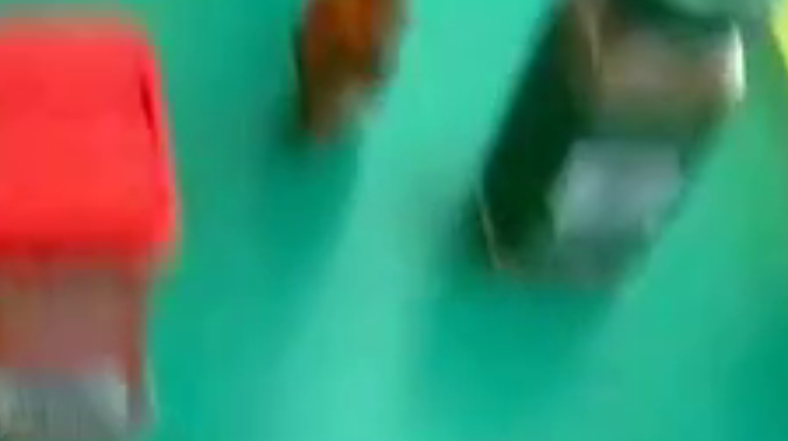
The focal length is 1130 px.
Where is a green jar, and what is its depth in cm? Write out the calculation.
Location: (632, 75)
Endpoints: (541, 40), (716, 128)
Size in pixels = sqrt((716 - 541)**2 + (128 - 40)**2) = 196 px
Real size ~ 5.0 cm
Depth = focal length * real size / size in pixels = 1130 * 5.0 / 196 = 28.8 cm
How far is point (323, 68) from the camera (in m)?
0.330
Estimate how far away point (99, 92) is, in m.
0.232
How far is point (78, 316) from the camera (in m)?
0.237
